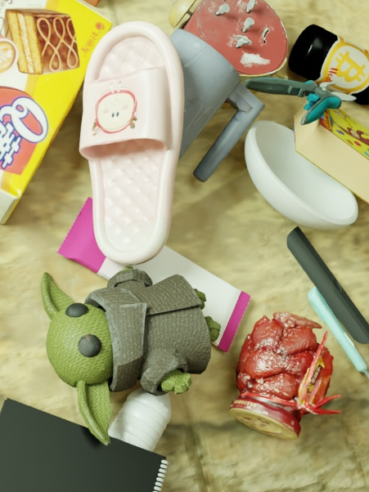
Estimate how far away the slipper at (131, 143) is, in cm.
69.1
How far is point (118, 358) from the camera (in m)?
0.627
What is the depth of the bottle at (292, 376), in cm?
72.3
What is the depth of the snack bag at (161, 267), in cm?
74.4
